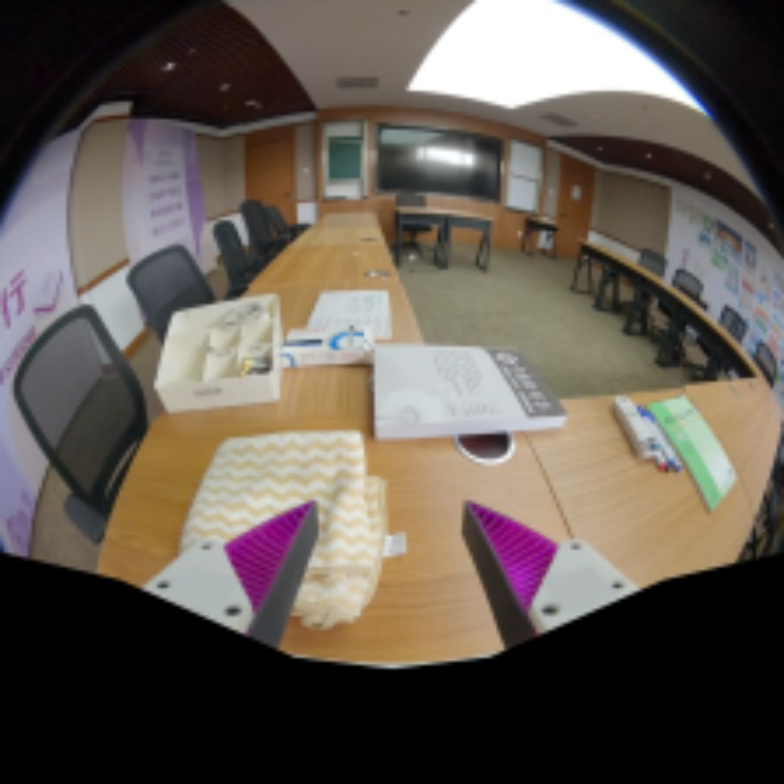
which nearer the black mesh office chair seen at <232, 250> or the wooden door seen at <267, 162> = the black mesh office chair
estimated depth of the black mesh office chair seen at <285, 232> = 250.8 cm
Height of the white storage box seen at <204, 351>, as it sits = 10.7 cm
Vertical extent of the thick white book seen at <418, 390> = 2.6 cm
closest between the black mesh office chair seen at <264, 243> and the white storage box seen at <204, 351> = the white storage box
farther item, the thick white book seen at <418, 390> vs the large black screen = the large black screen
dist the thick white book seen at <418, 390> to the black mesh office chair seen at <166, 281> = 122.7 cm
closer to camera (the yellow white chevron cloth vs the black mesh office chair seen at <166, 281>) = the yellow white chevron cloth
